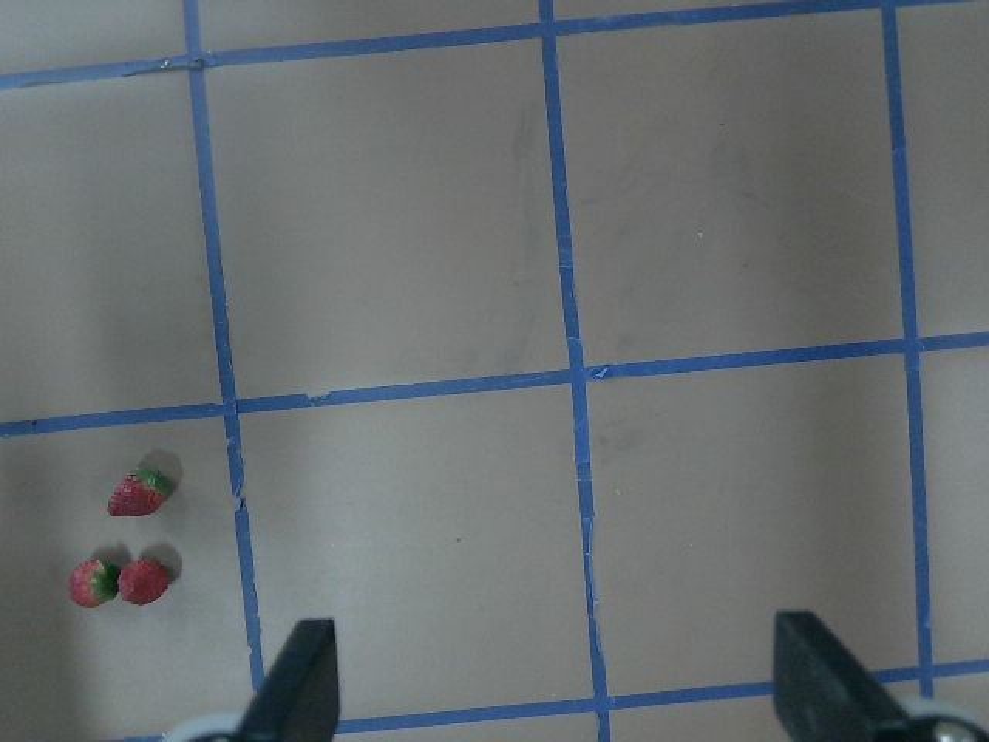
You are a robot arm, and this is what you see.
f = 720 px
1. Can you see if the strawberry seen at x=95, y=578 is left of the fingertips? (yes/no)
Yes.
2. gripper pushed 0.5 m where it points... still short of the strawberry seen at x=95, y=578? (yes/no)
No.
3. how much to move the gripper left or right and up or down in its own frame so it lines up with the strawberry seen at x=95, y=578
Left: 0.286 m, down: 0.113 m.
